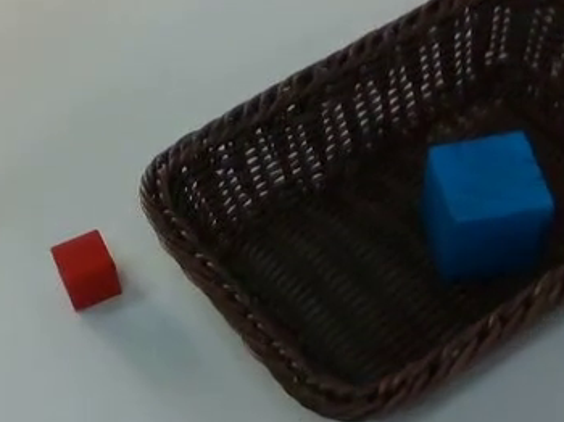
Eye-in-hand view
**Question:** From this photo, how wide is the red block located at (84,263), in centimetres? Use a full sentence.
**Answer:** In reality, the red block located at (84,263) is 2.8 centimetres wide.

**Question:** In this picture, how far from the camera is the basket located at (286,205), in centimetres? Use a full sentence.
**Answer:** In camera coordinates, the basket located at (286,205) has a depth of 56.8 centimetres.

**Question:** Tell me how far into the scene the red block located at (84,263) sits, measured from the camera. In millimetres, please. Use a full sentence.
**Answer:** The red block located at (84,263) is at a depth of 539 millimetres.

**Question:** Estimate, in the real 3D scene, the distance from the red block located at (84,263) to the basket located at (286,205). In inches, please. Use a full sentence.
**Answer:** The red block located at (84,263) and the basket located at (286,205) are 4.8 inches apart.

